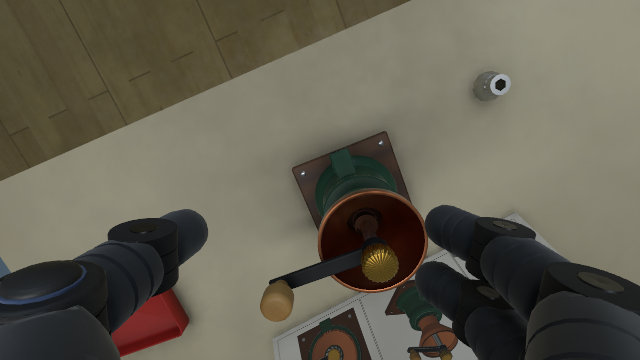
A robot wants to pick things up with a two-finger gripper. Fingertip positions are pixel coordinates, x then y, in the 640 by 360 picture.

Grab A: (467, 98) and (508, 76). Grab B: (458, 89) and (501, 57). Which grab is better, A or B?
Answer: A

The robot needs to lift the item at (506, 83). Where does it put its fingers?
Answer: [[465, 101], [509, 72]]

